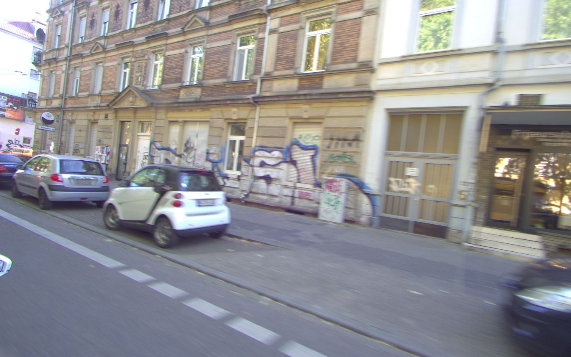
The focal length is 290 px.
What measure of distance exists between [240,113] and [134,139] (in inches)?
320

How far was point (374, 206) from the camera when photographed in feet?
31.2

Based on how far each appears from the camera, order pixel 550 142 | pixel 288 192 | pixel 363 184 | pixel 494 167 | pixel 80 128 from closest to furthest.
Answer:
pixel 550 142, pixel 494 167, pixel 363 184, pixel 288 192, pixel 80 128

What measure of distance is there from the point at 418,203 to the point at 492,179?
6.65 ft

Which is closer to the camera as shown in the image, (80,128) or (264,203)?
(264,203)

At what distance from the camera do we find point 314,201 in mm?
10744

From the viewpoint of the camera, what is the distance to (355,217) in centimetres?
987

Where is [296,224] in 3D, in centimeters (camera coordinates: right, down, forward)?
(29, 112, 897)

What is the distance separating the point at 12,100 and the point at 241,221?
4216 cm

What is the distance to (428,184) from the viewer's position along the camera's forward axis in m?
9.08

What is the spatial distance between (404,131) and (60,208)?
1060cm

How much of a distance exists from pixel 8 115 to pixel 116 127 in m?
28.3

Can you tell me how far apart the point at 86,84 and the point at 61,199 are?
1624cm

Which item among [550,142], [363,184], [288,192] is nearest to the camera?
[550,142]

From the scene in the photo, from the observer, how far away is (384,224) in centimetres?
964

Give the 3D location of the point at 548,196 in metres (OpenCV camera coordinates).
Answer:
(9.08, 0.34, 10.16)

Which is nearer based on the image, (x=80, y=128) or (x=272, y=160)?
(x=272, y=160)

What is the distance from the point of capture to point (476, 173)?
8123mm

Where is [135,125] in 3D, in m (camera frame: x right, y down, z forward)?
(-8.80, -3.44, 17.12)

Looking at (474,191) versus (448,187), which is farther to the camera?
(448,187)

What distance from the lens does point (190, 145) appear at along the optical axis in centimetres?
1482

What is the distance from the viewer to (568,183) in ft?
36.3

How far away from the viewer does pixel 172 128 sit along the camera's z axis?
15.7 m
